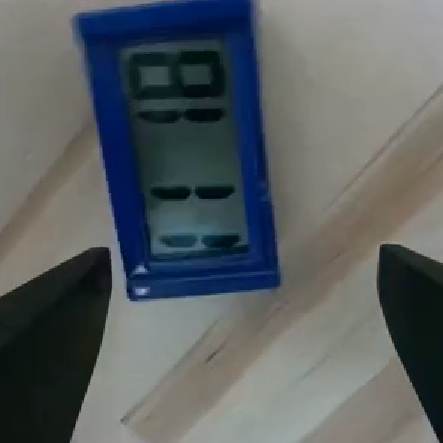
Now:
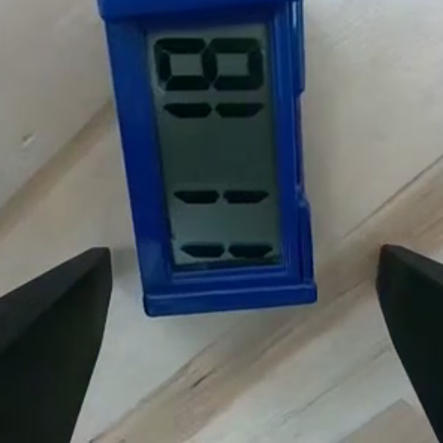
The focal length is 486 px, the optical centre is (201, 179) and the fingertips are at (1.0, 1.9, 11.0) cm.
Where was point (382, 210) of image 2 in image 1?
[356, 182]
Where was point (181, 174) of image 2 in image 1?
[156, 174]
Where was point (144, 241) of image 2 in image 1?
[125, 236]
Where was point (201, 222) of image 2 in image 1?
[175, 216]
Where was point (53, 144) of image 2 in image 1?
[50, 156]
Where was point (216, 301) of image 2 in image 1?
[193, 287]
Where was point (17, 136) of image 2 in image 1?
[18, 153]
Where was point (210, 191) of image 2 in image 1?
[182, 188]
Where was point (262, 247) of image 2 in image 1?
[231, 238]
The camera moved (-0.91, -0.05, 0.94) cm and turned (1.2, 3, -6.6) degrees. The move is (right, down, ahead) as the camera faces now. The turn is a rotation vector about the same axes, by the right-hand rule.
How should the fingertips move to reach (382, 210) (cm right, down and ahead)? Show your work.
In image 1: (356, 182)
Lens distortion: small
With the camera's turn undone = (356, 182) rotated by (-1.2, -3, 6.6) degrees = (327, 208)
Shift in x = 327 - 382 = -55 px
Pixels from centre = 327 - 201 = 126 px
Depth = (focal length × move right - pixels from centre × move ahead) / shift = (486 × (-0.91) - 126 × 0.94) / (-55) = (-442.26 - 118.44) / (-55) = -560.7 / (-55) = 10.2 cm
Right of the camera = (x - centre x) × depth / focal length = (382 - 201) × 10.2 / 486 = 3.8 cm
Down from the camera = (y - centre y) × depth / focal length = (210 - 179) × 10.2 / 486 = 0.7 cm
Offset = (right, down, depth) - fingertips = (3.8, 0.7, 10.2) - (1.0, 1.9, 11.0) = (2.8, -1.2, -0.8) cm
Between the fingers? maybe
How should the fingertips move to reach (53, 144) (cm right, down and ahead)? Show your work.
In image 1: (50, 156)
Lens distortion: small
With the camera's turn undone = (50, 156) rotated by (-1.2, -3, 6.6) degrees = (25, 147)
Shift in x = 25 - 53 = -28 px
Pixels from centre = 25 - 201 = -176 px
Depth = (focal length × move right - pixels from centre × move ahead) / shift = (486 × (-0.91) - (-176) × 0.94) / (-28) = (-442.26 - (-165.44)) / (-28) = -276.82 / (-28) = 9.9 cm
Right of the camera = (x - centre x) × depth / focal length = (53 - 201) × 9.9 / 486 = -3.0 cm
Down from the camera = (y - centre y) × depth / focal length = (144 - 179) × 9.9 / 486 = -0.7 cm
Offset = (right, down, depth) - fingertips = (-3.0, -0.7, 9.9) - (1.0, 1.9, 11.0) = (-4.0, -2.6, -1.1) cm
Between the fingers? no
